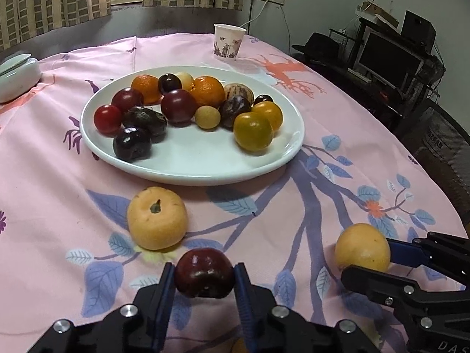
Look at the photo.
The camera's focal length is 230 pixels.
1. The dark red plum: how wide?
31 millimetres.
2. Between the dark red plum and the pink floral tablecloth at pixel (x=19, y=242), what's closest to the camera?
The dark red plum.
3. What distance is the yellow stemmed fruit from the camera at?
149 millimetres.
